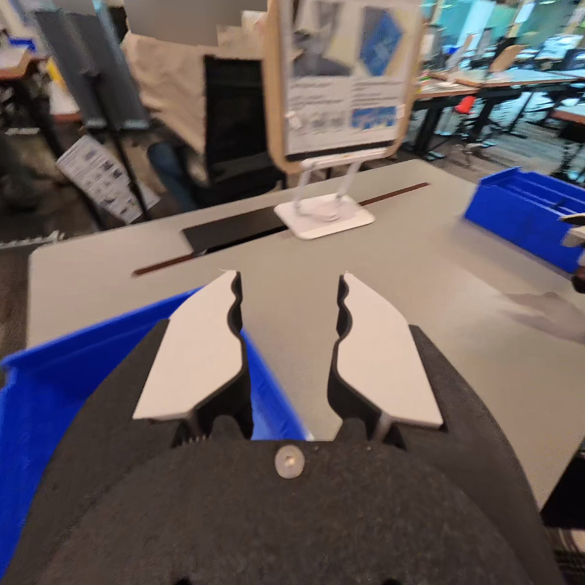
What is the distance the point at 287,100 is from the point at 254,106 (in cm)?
83.9

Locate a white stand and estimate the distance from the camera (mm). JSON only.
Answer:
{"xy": [326, 218], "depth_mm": 622}

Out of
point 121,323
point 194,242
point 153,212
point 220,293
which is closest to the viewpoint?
point 220,293

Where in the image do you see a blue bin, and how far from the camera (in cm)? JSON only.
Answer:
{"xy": [63, 395], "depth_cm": 28.4}

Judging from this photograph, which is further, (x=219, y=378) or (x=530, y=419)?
(x=530, y=419)

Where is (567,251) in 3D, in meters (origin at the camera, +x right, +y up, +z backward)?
(0.599, 0.088, -0.534)

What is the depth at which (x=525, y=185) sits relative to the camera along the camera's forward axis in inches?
27.45

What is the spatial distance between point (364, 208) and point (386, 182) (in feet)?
0.689

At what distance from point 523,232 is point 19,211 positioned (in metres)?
2.839

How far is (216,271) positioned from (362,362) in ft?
1.461

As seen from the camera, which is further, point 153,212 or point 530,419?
point 153,212

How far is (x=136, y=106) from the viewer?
82.9 centimetres

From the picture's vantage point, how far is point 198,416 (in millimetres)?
62

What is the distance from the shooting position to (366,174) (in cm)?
84.1

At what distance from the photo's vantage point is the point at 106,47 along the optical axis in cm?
72.1

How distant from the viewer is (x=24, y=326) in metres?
1.197

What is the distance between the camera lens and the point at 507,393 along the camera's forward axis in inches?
13.97

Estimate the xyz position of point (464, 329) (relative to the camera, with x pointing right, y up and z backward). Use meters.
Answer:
(0.299, -0.064, -0.427)

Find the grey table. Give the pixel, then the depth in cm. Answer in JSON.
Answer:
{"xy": [395, 285], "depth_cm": 49.1}

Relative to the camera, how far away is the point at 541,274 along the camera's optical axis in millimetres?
542
